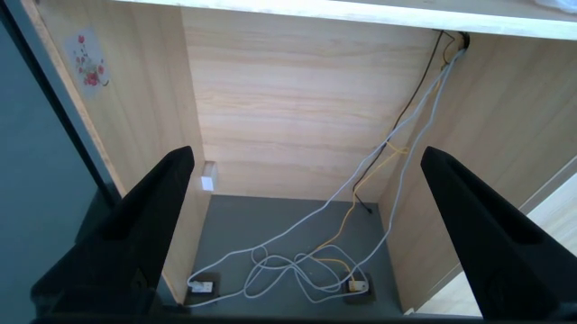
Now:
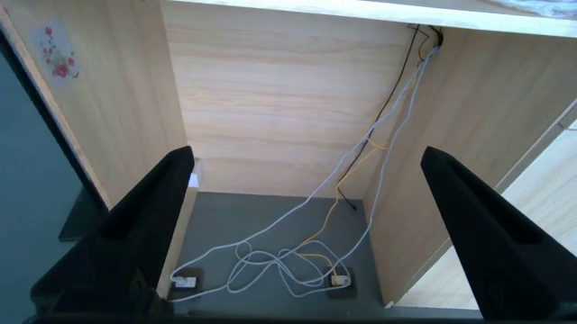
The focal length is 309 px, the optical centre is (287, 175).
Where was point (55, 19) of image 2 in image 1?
[87, 27]
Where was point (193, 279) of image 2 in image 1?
[209, 284]
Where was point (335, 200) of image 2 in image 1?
[352, 204]
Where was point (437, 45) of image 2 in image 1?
[463, 48]
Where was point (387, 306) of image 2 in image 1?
[406, 313]
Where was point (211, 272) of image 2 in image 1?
[227, 277]
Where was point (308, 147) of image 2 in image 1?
[325, 150]
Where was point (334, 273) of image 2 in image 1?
[351, 278]
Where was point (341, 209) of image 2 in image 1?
[357, 212]
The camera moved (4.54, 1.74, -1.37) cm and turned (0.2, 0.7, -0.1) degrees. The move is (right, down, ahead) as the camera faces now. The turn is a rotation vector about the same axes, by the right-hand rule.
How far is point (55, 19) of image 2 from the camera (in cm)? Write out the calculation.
In image 1: (87, 27)
Lens distortion: small
Without the rotation = (87, 27) rotated by (-0.2, -0.7, 0.1) degrees = (82, 27)
Disparity in x = 82 − 55 = 27 px
Pixels from centre = 82 − 287 = -205 px
Depth = (focal length × move right − pixels from centre × move ahead) ÷ disparity = (309 × 4.54 − (-205) × (-1.37)) ÷ 27 = (1402.86 − 280.85) ÷ 27 = 1122.01 ÷ 27 = 41.6 cm
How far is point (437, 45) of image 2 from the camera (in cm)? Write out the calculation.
In image 1: (463, 48)
Lens distortion: small
Without the rotation = (463, 48) rotated by (-0.2, -0.7, 0.1) degrees = (458, 50)
Disparity in x = 458 − 437 = 21 px
Pixels from centre = 458 − 287 = 171 px
Depth = (focal length × move right − pixels from centre × move ahead) ÷ disparity = (309 × 4.54 − 171 × (-1.37)) ÷ 21 = (1402.86 − (-234.27)) ÷ 21 = 1637.13 ÷ 21 = 78.0 cm
